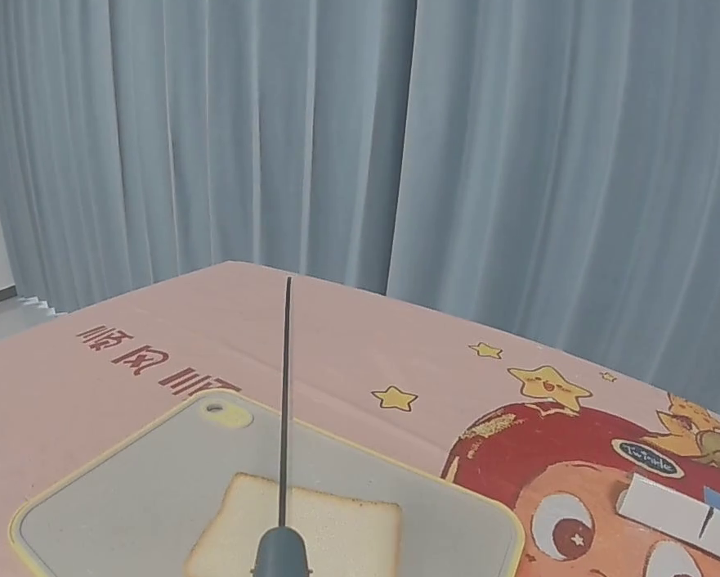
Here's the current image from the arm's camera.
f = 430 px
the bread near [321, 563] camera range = 16.9 cm.
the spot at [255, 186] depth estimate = 127.3 cm.
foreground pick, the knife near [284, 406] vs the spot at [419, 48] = The knife near [284, 406].
